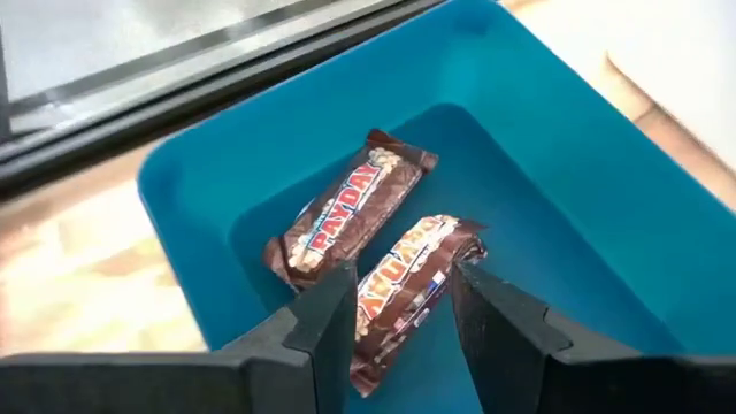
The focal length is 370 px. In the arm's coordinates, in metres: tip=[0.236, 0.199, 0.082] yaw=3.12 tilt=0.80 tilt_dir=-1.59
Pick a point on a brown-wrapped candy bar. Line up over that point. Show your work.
Brown-wrapped candy bar: at (340, 220)
Spot straight below the gripper: (395, 313)
Gap right in the picture ≈ -0.026 m
Gap up in the picture ≈ 0.046 m
Picture right, in the arm's axes = (cos(yaw), sin(yaw)) = (cos(3.12), sin(3.12)) = (-1.000, 0.022)
Picture up, in the arm's axes = (-sin(yaw), cos(yaw)) = (-0.022, -1.000)
Move = gap right * picture right + gap up * picture up = -0.026 * (-1.000, 0.022) + 0.046 * (-0.022, -1.000) = (0.025, -0.047) m
New position = tip + move = (0.236, 0.199) + (0.025, -0.047) = (0.261, 0.152) m
Length of the move = sqrt(0.025^2 + (-0.047)^2) = 0.053 m
Lined up before moving (within 0.02 m)? 0.053 >= 0.02, so no
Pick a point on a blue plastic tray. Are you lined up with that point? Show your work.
Blue plastic tray: at (610, 237)
Spot straight below the gripper: (395, 313)
Gap right in the picture ≈ 0.110 m
Gap up in the picture ≈ 0.037 m
Picture right, in the arm's axes = (cos(yaw), sin(yaw)) = (cos(3.12), sin(3.12)) = (-1.000, 0.022)
Picture up, in the arm's axes = (-sin(yaw), cos(yaw)) = (-0.022, -1.000)
Move = gap right * picture right + gap up * picture up = 0.110 * (-1.000, 0.022) + 0.037 * (-0.022, -1.000) = (-0.111, -0.035) m
New position = tip + move = (0.236, 0.199) + (-0.111, -0.035) = (0.125, 0.164) m
Length of the move = sqrt((-0.111)^2 + (-0.035)^2) = 0.116 m
Lined up (within 0.02 m)? 0.116 >= 0.02, so no
